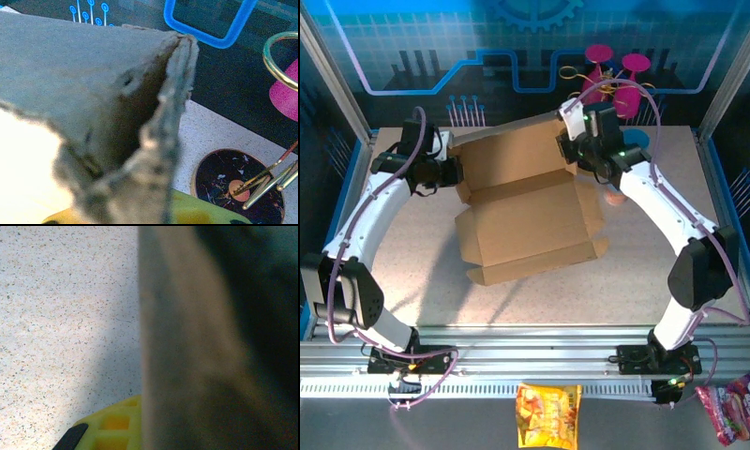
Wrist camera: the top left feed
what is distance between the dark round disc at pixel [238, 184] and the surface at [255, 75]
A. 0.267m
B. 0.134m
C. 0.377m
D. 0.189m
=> D. 0.189m
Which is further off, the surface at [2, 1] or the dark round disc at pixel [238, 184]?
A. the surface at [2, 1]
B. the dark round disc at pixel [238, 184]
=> A. the surface at [2, 1]
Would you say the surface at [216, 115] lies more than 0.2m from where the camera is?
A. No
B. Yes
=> B. Yes
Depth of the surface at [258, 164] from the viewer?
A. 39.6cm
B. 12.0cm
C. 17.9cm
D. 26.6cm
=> A. 39.6cm
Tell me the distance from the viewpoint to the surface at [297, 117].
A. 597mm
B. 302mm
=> B. 302mm
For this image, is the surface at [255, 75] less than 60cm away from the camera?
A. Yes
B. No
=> A. Yes
